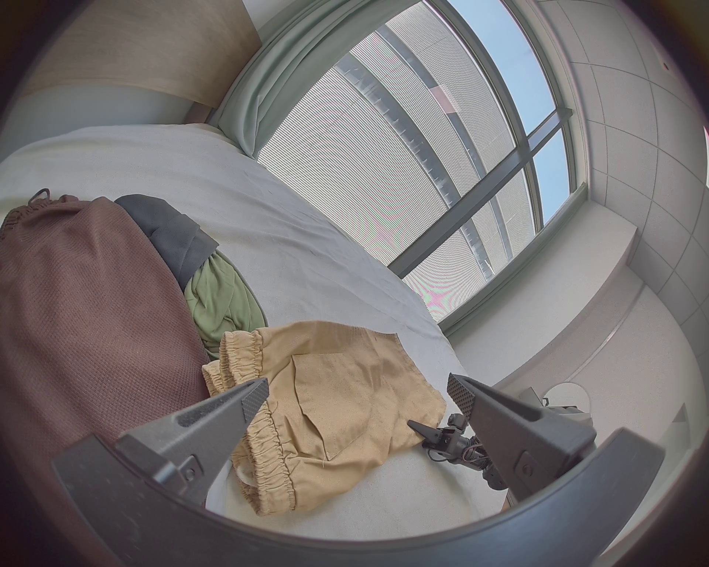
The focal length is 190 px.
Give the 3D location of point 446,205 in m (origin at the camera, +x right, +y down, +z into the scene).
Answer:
(0.736, -0.636, 1.384)

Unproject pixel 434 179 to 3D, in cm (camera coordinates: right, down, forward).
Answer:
(57.7, -75.5, 121.2)

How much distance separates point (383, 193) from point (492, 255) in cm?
133.6

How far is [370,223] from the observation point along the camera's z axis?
4.323 ft

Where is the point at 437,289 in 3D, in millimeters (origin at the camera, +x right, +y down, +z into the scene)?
(802, 45, 1760)

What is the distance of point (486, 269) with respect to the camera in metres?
1.764

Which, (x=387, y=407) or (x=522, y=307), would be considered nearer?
(x=387, y=407)

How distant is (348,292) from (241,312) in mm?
375

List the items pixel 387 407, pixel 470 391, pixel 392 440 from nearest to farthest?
pixel 470 391, pixel 392 440, pixel 387 407

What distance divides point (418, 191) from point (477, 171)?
0.581 meters

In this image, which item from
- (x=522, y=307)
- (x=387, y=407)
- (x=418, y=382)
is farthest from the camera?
(x=522, y=307)

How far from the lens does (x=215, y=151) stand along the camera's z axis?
0.494 meters

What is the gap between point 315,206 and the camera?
3.708ft

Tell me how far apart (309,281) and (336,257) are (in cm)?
28.4

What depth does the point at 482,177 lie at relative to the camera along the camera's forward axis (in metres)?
1.284

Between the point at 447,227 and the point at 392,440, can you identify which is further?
the point at 447,227

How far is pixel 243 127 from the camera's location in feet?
2.146

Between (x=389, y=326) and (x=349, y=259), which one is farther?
(x=349, y=259)

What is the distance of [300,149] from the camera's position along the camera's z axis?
892mm

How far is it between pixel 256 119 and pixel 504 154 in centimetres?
184.6

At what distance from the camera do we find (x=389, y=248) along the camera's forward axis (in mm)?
1511

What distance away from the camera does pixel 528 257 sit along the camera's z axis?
1616 mm

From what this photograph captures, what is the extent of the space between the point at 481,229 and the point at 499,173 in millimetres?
504
